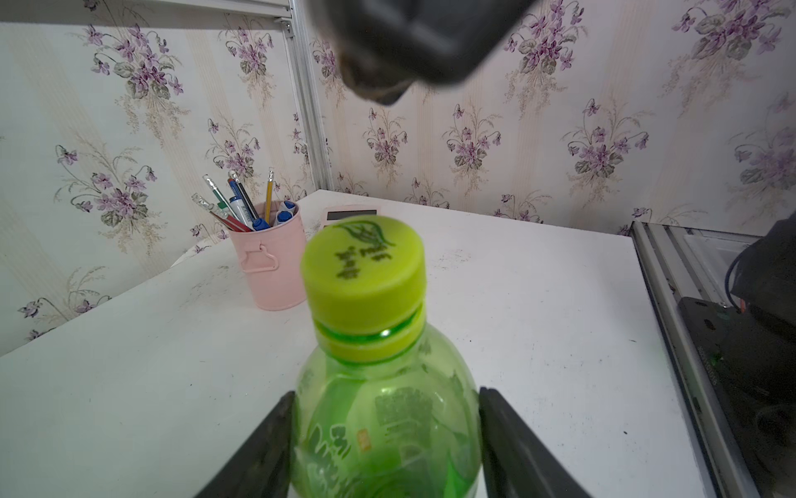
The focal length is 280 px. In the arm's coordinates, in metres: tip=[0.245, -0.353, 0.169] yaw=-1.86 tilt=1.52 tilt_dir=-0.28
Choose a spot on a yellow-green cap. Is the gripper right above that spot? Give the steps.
Yellow-green cap: at (363, 272)
Where the gripper would land: (393, 403)
Error right in the image ≈ -0.004 m
Error up in the image ≈ -0.005 m, ignoring height (the point only appears above the landing spot because of the viewpoint)
Image right, in the arm's axes = (cos(yaw), sin(yaw)) = (cos(-1.86), sin(-1.86)) = (-0.285, -0.958)
Image up, in the arm's axes = (-sin(yaw), cos(yaw)) = (0.958, -0.285)
Move = error right × image right + error up × image up = -0.004 × (-0.285, -0.958) + (-0.005) × (0.958, -0.285) = (-0.004, 0.005) m
Target = tip + move = (0.245, -0.353) + (-0.004, 0.005) = (0.241, -0.348) m
Distance to move = √((-0.004)² + 0.005²) = 0.006 m
Lined up (within 0.02 m)? 0.006 < 0.02, so yes
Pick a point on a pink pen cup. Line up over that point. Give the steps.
Pink pen cup: at (268, 262)
Where the gripper would land: (393, 403)
Error right in the image ≈ -0.162 m
Error up in the image ≈ 0.235 m
Image right, in the arm's axes = (cos(yaw), sin(yaw)) = (cos(-1.86), sin(-1.86)) = (-0.285, -0.958)
Image up, in the arm's axes = (-sin(yaw), cos(yaw)) = (0.958, -0.285)
Move = error right × image right + error up × image up = -0.162 × (-0.285, -0.958) + 0.235 × (0.958, -0.285) = (0.271, 0.088) m
Target = tip + move = (0.245, -0.353) + (0.271, 0.088) = (0.516, -0.265) m
Distance to move = √(0.271² + 0.088²) = 0.285 m
Lined up before moving (within 0.02 m)? 0.285 ≥ 0.02, so no
